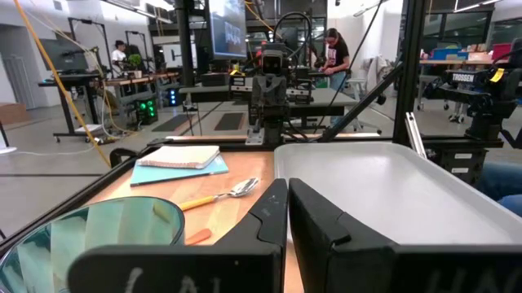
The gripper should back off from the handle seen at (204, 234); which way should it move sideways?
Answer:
Right.
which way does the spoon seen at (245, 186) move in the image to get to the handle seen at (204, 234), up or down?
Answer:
Down.
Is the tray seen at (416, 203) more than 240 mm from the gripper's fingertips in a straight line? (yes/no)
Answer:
Yes.
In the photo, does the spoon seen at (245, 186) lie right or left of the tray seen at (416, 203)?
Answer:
Left.
